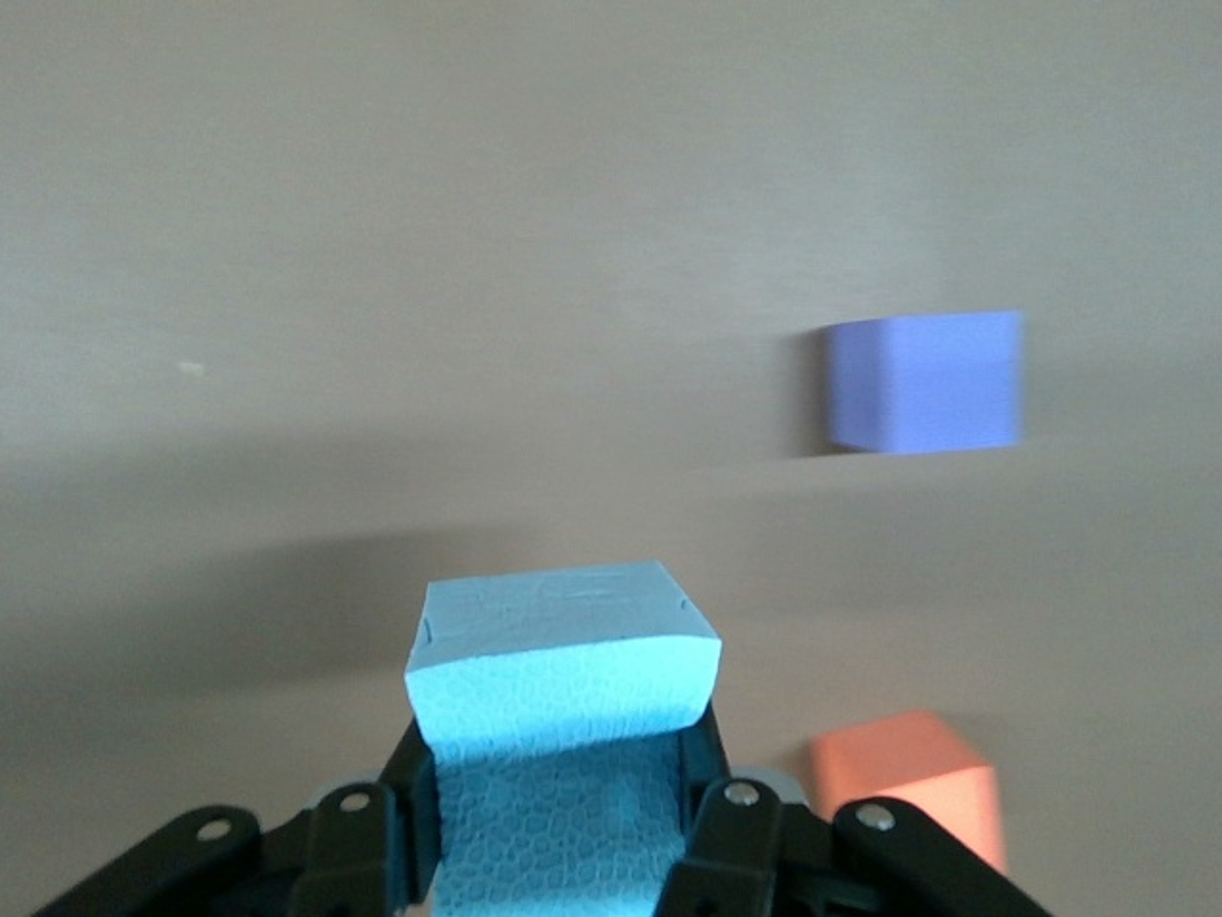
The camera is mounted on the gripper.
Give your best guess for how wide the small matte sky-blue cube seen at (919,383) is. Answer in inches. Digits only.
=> 2.3
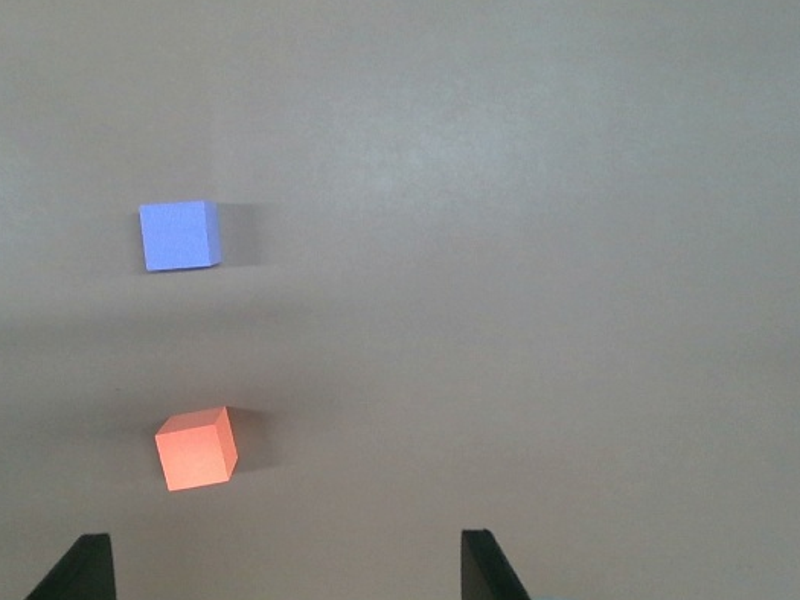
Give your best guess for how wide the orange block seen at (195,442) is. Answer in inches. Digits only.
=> 2.9
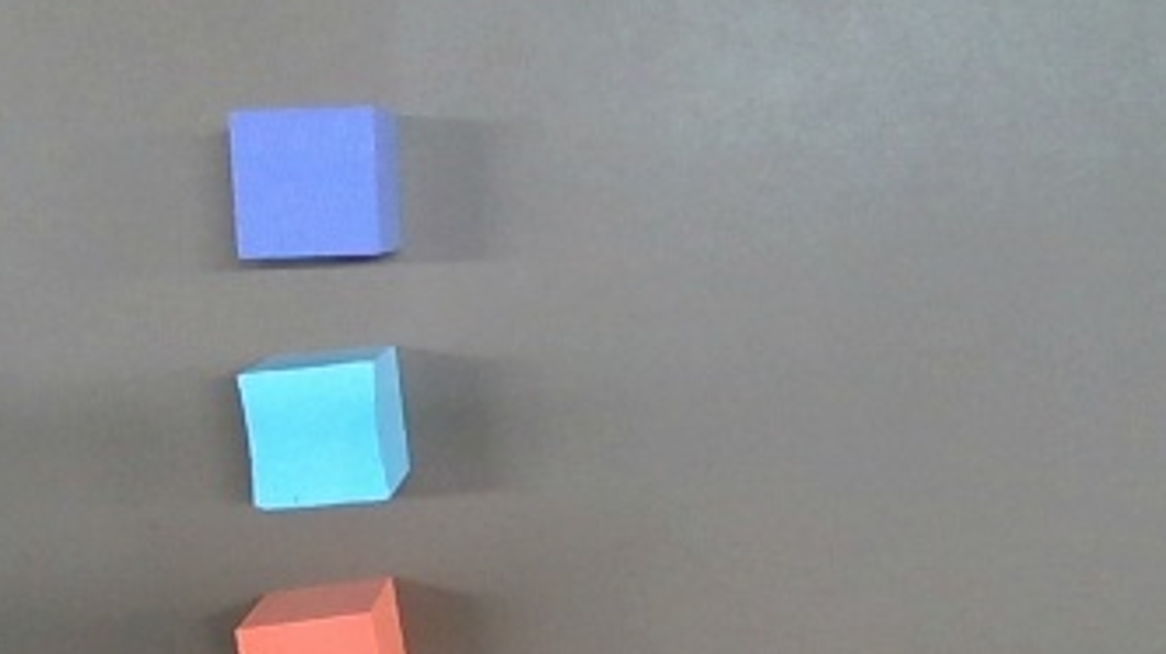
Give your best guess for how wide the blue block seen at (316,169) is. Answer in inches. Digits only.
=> 2.6
